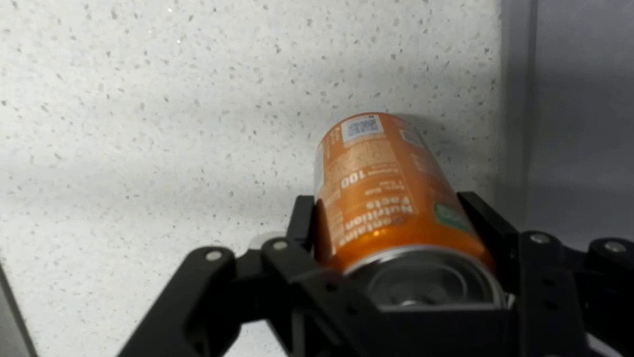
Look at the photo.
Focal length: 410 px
Q: does the point at [205, 112] exceed 33 cm in distance from the camera
Answer yes or no.
A: no
Q: I need to know: is the counter @ [172, 86] over 50 cm from the camera? Answer yes or no.
A: no
Q: The point at [483, 254] vs the point at [535, 73]: is the first one farther from the camera? Answer yes or no.
A: no
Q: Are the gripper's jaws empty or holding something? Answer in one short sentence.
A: The gripper's jaws are holding an orange can.
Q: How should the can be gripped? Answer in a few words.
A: Gently by its sides, without crushing it.
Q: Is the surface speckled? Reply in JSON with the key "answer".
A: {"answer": "yes"}
